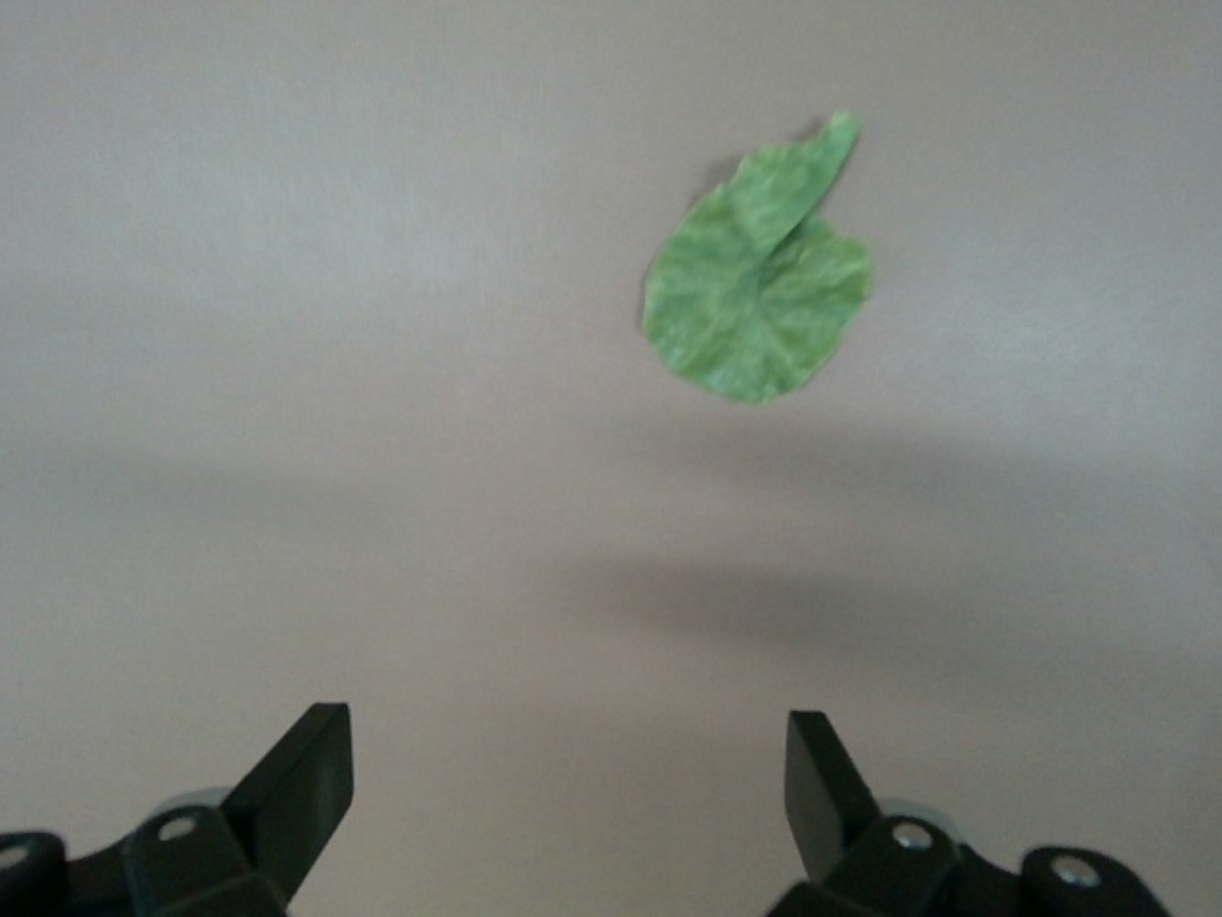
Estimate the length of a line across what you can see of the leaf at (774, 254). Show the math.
Real size ≈ 9.7 cm
Edge pixels: (710, 195), (847, 322)
Size in the image = √((847 - 710)² + (322 - 195)²) = 187 px
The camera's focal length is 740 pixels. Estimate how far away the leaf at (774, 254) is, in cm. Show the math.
Depth = focal length · real size / size in the image = 740 · 9.7 / 187 = 38.4 cm
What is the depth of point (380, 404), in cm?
39.4
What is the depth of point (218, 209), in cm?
37.4
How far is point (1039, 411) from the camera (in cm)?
40.0
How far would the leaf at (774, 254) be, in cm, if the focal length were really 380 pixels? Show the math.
Depth = focal length · real size / size in the image = 380 · 9.7 / 187 = 19.7 cm
